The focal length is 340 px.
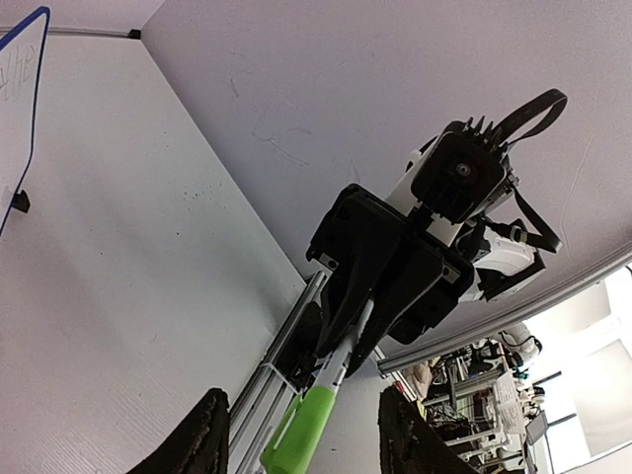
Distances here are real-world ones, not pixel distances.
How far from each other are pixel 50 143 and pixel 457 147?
1.614 feet

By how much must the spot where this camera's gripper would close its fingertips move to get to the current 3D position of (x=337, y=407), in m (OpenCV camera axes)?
(0.057, 0.289, 0.494)

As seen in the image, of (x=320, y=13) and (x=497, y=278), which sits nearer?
(x=497, y=278)

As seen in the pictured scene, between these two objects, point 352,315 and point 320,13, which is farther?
point 320,13

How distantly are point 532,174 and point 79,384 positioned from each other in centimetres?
77.2

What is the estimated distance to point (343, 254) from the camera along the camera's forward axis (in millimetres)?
210

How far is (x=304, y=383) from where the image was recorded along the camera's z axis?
548 mm

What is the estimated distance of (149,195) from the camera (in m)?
0.491

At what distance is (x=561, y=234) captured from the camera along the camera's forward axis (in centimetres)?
55.3

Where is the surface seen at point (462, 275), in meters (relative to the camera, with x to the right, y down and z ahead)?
(0.097, 0.028, 0.195)

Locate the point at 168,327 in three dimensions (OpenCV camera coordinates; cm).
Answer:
(-18.6, 12.9, 41.1)

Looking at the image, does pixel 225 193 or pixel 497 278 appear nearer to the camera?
pixel 497 278

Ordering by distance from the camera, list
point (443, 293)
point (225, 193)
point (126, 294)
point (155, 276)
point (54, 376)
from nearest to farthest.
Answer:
1. point (443, 293)
2. point (54, 376)
3. point (126, 294)
4. point (155, 276)
5. point (225, 193)

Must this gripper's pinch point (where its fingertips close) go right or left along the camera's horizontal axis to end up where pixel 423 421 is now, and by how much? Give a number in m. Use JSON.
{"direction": "right", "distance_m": 0.028}

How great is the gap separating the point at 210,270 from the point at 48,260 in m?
0.263

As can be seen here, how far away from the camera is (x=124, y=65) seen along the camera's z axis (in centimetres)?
56.3

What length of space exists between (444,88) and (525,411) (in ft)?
8.818

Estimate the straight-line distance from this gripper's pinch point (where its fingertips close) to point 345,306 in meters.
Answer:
0.062

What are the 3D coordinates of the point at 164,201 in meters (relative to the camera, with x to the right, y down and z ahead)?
(-0.232, -0.047, 0.511)

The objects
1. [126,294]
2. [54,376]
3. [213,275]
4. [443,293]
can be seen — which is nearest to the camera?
[443,293]

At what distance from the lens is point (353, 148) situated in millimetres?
638

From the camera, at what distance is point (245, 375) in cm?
47.7

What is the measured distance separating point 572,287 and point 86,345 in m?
0.856

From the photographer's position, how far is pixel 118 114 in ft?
1.649

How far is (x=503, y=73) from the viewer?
0.497 metres

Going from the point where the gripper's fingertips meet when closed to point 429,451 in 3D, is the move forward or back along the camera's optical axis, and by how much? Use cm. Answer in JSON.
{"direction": "back", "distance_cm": 3.4}

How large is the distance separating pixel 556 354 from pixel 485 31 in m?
4.548
